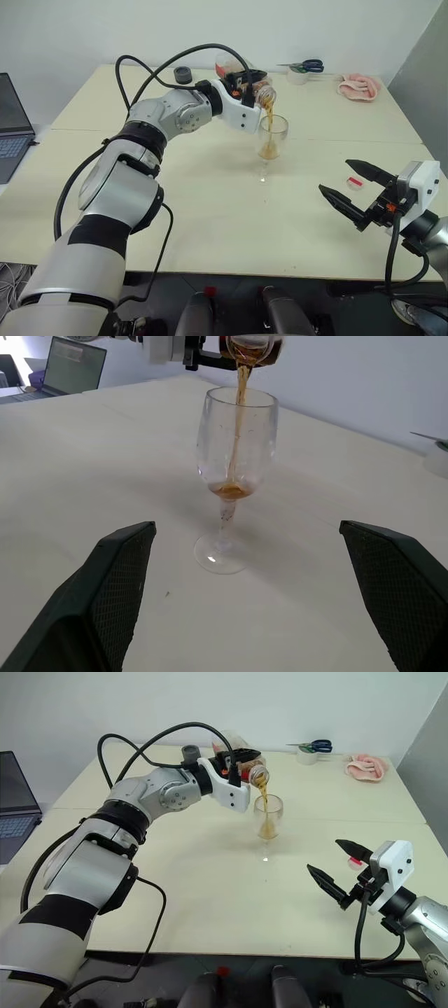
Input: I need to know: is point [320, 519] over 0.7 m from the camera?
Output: nope
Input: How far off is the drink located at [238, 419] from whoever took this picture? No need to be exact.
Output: Approximately 0.21 m.
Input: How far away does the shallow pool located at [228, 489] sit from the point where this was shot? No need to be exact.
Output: The camera is 0.25 m from the shallow pool located at [228, 489].
